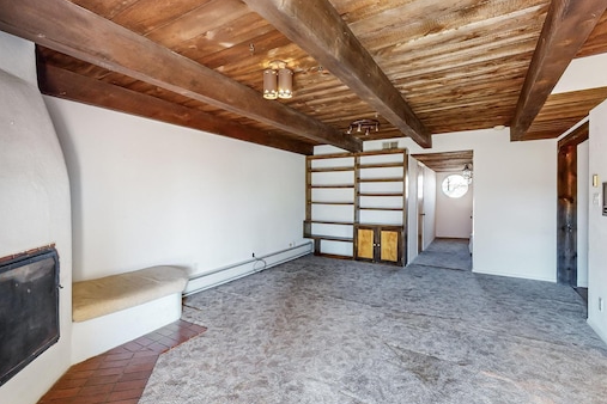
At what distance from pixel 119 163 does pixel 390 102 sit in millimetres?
3083

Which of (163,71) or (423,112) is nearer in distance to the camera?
(163,71)

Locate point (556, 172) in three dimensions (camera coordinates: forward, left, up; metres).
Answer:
(5.05, -4.11, 0.49)

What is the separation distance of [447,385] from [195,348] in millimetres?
2095

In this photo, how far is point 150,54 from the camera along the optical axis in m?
2.15

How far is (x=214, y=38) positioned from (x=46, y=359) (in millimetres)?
2607

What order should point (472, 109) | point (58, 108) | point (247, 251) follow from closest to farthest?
point (58, 108) < point (472, 109) < point (247, 251)

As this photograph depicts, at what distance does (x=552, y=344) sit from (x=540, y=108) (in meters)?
2.32

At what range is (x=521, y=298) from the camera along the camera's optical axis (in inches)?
167

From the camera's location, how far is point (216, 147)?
4551mm

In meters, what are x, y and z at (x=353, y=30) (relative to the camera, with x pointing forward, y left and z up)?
(2.09, -0.35, 1.22)

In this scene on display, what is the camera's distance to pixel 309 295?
416 cm

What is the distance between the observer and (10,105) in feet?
5.48

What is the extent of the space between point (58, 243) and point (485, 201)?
242 inches

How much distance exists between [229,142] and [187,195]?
1.23 meters

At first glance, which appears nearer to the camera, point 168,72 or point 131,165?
point 168,72

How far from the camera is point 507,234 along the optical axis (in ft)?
17.7

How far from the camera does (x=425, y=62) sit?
104 inches

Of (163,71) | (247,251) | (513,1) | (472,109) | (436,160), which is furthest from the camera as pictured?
(436,160)

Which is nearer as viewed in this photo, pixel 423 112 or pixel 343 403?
pixel 343 403

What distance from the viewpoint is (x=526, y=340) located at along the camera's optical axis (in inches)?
119

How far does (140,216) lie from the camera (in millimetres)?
3461

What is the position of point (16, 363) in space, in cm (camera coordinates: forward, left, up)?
(166, 173, -97)
